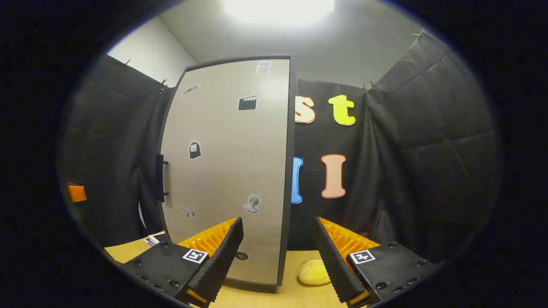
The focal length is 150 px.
distance camera to pixel (334, 56) - 110.0 centimetres
pixel (310, 158) z-depth - 79.1 centimetres
pixel (356, 149) → pixel (240, 145) length - 71.1 centimetres
pixel (240, 145) z distance from camera - 31.2 centimetres
pixel (305, 111) range from camera - 81.5 centimetres
